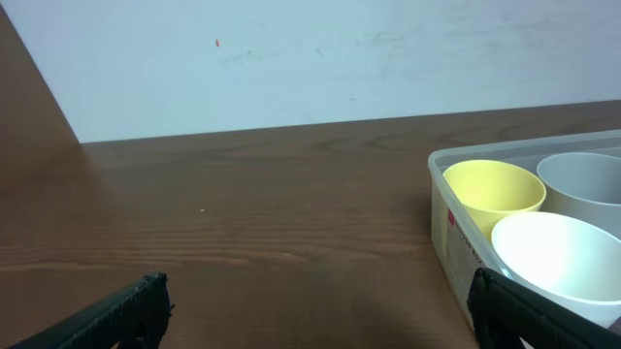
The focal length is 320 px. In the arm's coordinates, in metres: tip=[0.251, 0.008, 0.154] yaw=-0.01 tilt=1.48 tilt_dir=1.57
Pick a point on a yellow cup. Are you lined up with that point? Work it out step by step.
Yellow cup: pixel (494, 189)
Going straight down, the gripper lands: below the picture
Gap right in the picture ≈ 0.154 m
Gap up in the picture ≈ 0.171 m
Picture right, in the arm's axes = (cos(yaw), sin(yaw)) = (cos(-0.01), sin(-0.01)) = (1.000, -0.010)
Picture up, in the arm's axes = (-sin(yaw), cos(yaw)) = (0.010, 1.000)
Move = gap right × picture right + gap up × picture up = 0.154 × (1.000, -0.010) + 0.171 × (0.010, 1.000) = (0.156, 0.169) m
Goal = tip + move = (0.251, 0.008) + (0.156, 0.169) = (0.407, 0.177) m
Distance to move = √(0.156² + 0.169²) = 0.230 m
Lined up (within 0.02 m)? 0.230 ≥ 0.02, so no
